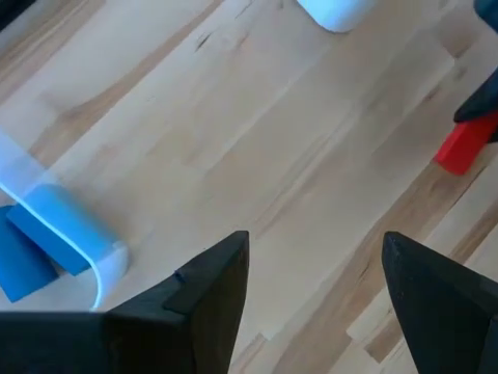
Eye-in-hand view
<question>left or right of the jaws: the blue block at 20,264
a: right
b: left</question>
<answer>b: left</answer>
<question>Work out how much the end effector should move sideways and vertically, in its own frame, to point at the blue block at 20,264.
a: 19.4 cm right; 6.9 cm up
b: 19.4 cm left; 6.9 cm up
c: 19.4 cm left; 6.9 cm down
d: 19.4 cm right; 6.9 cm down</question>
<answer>c: 19.4 cm left; 6.9 cm down</answer>
